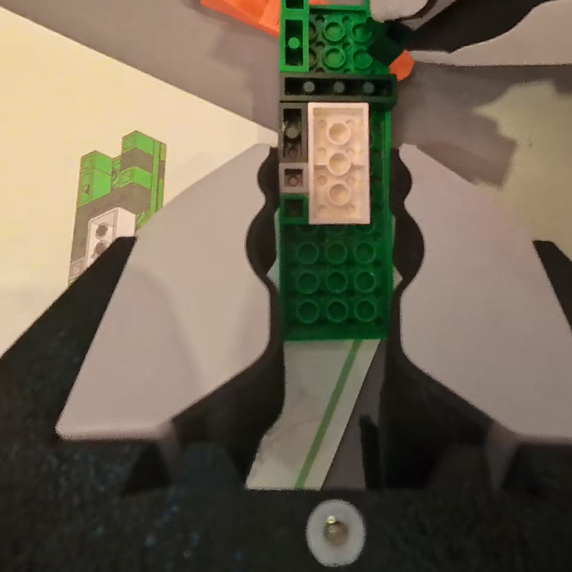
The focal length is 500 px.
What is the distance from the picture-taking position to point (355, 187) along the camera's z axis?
0.427 feet

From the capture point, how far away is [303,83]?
129 mm

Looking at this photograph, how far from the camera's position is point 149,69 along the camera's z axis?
14.4cm

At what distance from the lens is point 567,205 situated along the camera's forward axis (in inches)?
5.94

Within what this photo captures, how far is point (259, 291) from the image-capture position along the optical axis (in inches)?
3.33

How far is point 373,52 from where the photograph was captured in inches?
4.97

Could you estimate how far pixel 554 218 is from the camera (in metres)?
0.151
